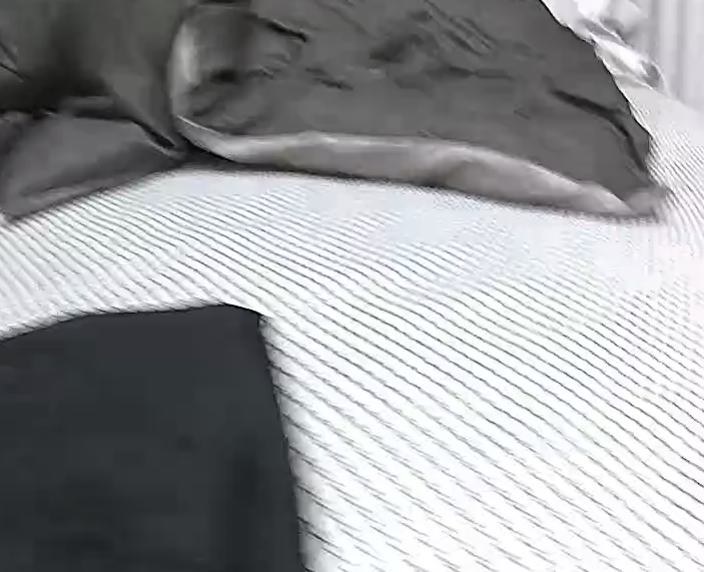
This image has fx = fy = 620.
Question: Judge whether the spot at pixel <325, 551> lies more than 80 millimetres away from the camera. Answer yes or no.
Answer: yes

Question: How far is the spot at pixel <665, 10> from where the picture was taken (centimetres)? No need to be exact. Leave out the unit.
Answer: 153

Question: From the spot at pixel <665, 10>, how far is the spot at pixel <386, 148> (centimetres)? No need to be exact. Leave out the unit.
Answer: 156

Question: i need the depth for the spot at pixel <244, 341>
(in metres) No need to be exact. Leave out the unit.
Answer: 0.27

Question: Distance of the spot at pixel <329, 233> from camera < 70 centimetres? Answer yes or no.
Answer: yes

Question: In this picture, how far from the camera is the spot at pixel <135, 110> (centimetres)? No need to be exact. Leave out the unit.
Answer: 57

